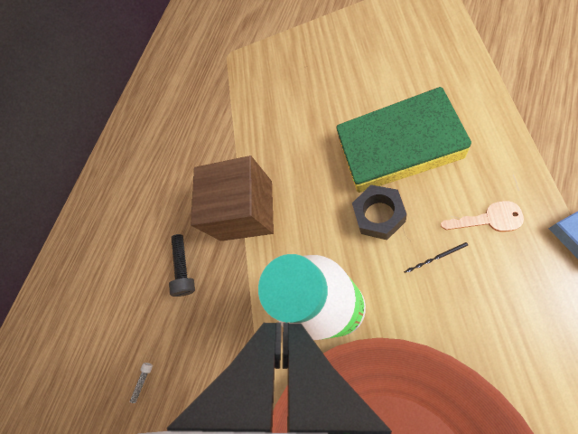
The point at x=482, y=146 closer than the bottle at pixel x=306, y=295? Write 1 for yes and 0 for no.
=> 0
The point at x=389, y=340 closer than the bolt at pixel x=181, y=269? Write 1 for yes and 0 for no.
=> 1
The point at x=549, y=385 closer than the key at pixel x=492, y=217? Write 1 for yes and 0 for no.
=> 1
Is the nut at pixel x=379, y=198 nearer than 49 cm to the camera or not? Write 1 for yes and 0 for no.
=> 1
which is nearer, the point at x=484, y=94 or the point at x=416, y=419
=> I'd say the point at x=416, y=419.
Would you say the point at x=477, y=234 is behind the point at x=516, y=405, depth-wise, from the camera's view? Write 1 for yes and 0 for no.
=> 1
